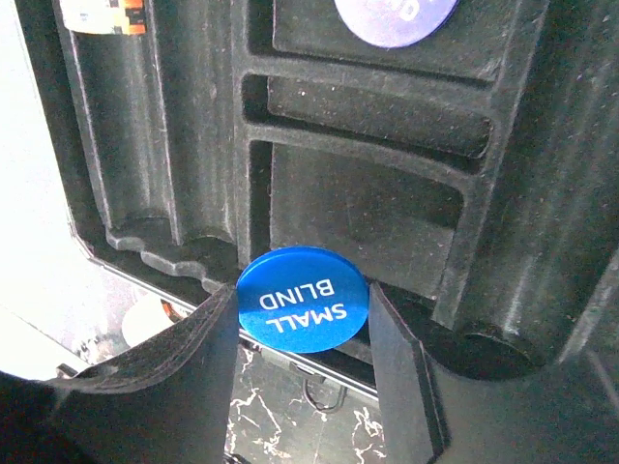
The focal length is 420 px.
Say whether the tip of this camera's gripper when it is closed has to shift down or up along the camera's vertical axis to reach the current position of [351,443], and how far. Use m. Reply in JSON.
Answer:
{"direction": "down", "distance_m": 0.126}

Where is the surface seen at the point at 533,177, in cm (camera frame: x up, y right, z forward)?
(2.0, 8.0, 14.9)

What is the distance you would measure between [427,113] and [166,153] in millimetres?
129

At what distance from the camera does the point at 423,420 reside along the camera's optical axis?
74 millimetres

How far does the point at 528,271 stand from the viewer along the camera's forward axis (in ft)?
0.543

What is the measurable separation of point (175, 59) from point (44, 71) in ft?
0.220

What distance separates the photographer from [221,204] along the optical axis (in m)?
0.234

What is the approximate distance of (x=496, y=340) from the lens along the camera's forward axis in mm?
183

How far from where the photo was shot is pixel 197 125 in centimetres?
21.4

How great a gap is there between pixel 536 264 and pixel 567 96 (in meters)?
0.063

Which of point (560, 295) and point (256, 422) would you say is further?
point (256, 422)

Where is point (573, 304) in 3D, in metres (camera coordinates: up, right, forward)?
(-0.027, 0.098, 0.154)

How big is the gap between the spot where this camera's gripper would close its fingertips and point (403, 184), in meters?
0.067

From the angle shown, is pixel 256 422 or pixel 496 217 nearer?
pixel 496 217

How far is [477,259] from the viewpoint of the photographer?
16.0 centimetres

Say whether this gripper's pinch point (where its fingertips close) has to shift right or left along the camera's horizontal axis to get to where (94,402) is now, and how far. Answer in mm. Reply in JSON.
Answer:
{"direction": "left", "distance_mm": 16}

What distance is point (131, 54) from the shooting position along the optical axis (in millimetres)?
213

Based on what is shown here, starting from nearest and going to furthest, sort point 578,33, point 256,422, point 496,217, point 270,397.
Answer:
point 578,33, point 496,217, point 270,397, point 256,422

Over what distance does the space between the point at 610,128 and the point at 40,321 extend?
54.4 cm

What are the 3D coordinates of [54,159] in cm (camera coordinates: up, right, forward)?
(3.8, -13.6, 22.3)

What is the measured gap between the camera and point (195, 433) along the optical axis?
0.270 ft

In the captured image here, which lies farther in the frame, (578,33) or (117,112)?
(117,112)

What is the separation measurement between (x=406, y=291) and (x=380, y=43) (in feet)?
0.360

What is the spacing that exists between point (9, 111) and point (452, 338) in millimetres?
361

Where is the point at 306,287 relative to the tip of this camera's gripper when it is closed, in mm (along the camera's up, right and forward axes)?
(0, 6, -4)

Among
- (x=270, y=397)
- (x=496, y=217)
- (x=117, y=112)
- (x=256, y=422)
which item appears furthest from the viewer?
(x=256, y=422)

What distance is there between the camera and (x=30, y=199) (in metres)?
0.359
